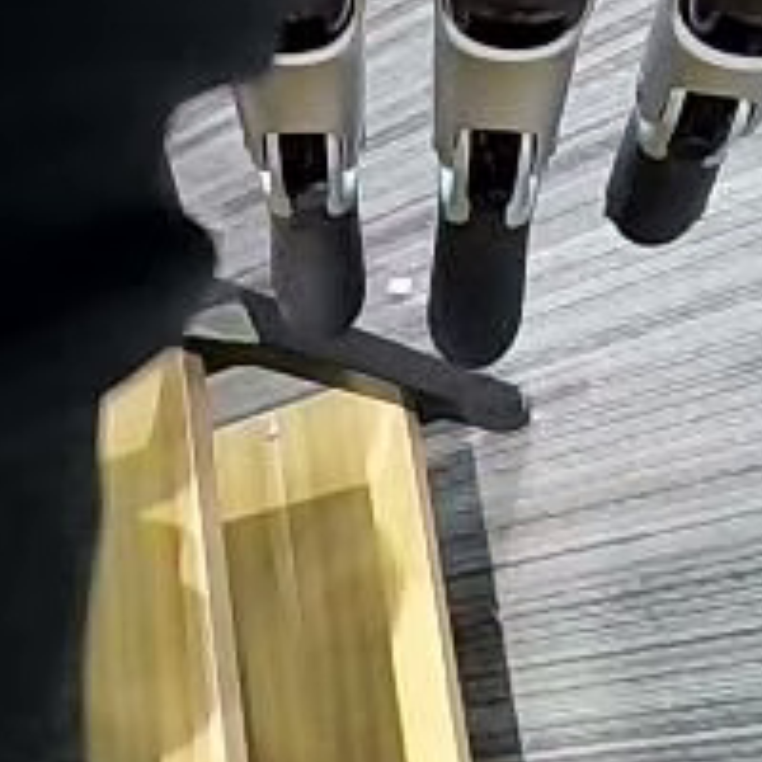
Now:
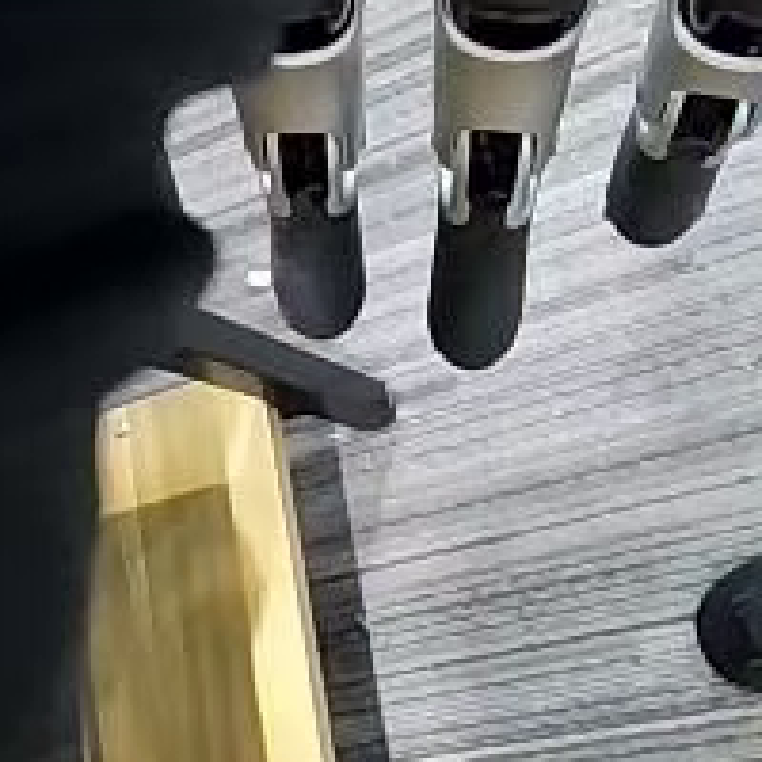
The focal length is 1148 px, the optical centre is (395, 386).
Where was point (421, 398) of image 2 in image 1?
[553, 401]
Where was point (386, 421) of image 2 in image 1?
[520, 423]
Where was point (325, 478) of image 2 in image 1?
[461, 478]
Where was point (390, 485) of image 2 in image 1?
[523, 486]
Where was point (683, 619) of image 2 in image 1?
out of view
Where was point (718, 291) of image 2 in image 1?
out of view
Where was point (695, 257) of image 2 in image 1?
out of view
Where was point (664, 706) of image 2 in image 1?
out of view
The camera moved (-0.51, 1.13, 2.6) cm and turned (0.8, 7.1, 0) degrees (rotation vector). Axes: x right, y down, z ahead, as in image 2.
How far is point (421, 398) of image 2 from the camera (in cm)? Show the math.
In image 1: (553, 401)
Lens distortion: small
Without the rotation = (553, 401) rotated by (-0.8, -7.1, 0) degrees = (410, 417)
Disparity in y = 417 - 398 = 19 px
Pixels from centre = 417 - 386 = 31 px
Depth = (focal length * move down - pixels from centre * move ahead) / disparity = (1148 * 1.13 - 31 * 2.6) / 19 = (1297.24 - 80.6) / 19 = 1216.64 / 19 = 64.0 cm
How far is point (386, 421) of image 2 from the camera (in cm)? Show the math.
In image 1: (520, 423)
Lens distortion: small
Without the rotation = (520, 423) rotated by (-0.8, -7.1, 0) degrees = (377, 439)
Disparity in y = 439 - 421 = 18 px
Pixels from centre = 439 - 386 = 53 px
Depth = (focal length * move down - pixels from centre * move ahead) / disparity = (1148 * 1.13 - 53 * 2.6) / 18 = (1297.24 - 137.8) / 18 = 1159.44 / 18 = 64.4 cm
